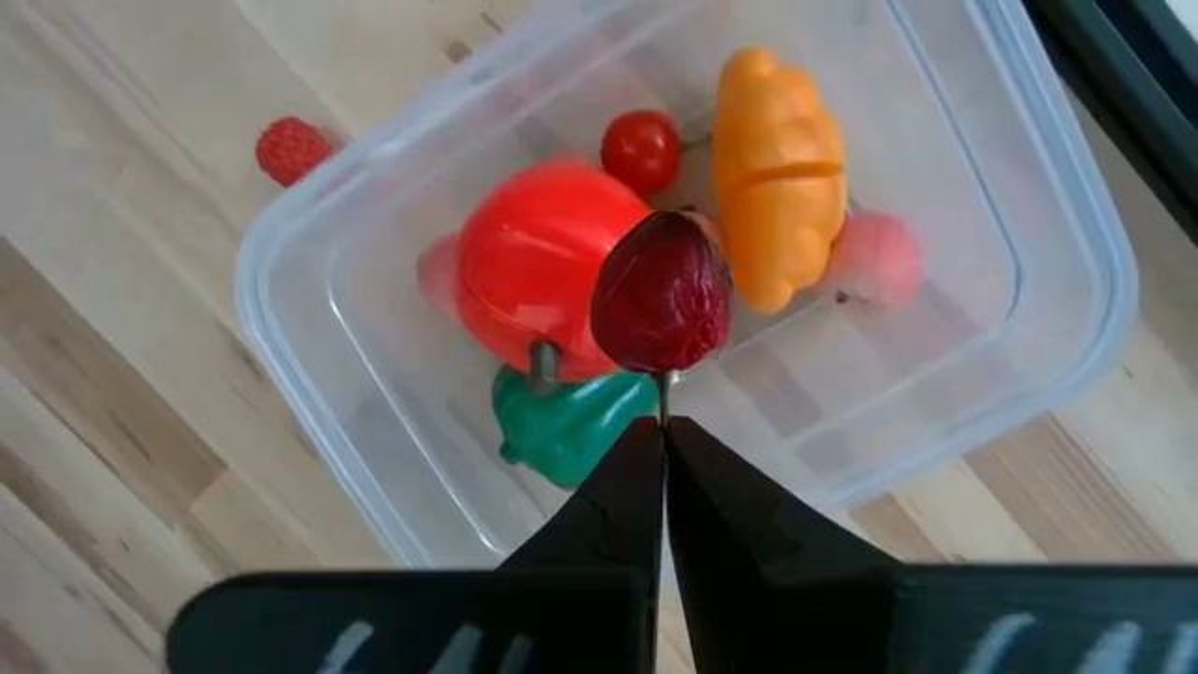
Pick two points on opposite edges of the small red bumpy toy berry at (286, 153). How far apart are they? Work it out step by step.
Physical size ≈ 2.2 cm
Opposite edges: (267, 173), (313, 127)
Size in the image = sqrt((313 - 267)^2 + (173 - 127)^2) = 65 px
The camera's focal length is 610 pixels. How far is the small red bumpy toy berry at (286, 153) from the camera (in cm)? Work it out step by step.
Depth = focal length * physical size / size in the image = 610 * 2.2 / 65 = 20.6 cm
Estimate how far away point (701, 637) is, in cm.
7.9
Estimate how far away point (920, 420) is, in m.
0.21
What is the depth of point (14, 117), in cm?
23.0
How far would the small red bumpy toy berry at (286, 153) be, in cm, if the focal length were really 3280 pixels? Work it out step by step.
Depth = focal length * physical size / size in the image = 3280 * 2.2 / 65 = 111.0 cm
